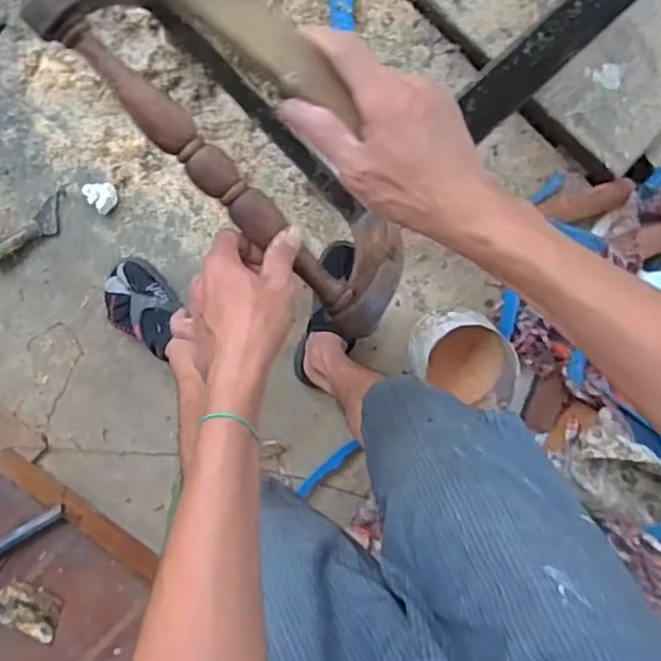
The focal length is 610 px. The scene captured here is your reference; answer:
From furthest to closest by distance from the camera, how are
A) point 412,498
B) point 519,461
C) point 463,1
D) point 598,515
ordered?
point 598,515
point 463,1
point 519,461
point 412,498

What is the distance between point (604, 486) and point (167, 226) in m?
0.811

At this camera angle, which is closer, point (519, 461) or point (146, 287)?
point (519, 461)

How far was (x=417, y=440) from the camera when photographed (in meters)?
0.626

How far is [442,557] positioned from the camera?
56.1 centimetres

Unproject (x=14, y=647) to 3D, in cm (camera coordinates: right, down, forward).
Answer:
(-63.4, 62.1, 126.2)

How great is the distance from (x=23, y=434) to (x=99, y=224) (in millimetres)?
426

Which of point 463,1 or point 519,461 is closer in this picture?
point 519,461

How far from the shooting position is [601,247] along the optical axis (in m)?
1.071

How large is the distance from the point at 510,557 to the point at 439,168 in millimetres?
325

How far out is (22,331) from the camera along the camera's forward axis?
1037mm

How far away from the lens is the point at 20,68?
0.895m

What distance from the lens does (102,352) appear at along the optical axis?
1086 millimetres

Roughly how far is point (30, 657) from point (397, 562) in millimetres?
1022

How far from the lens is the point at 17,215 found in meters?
0.972

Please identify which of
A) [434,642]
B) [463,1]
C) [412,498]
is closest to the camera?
[434,642]

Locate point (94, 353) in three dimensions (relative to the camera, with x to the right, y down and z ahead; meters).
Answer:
(-0.430, 0.040, 1.086)

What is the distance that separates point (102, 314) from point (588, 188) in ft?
2.784

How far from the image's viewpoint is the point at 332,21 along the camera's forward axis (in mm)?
937

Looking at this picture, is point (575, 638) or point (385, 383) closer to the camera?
point (575, 638)

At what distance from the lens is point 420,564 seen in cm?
58.6

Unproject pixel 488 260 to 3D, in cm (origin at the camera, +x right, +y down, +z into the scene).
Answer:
(8.2, -3.9, 33.5)

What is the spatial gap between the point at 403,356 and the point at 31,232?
0.688 metres
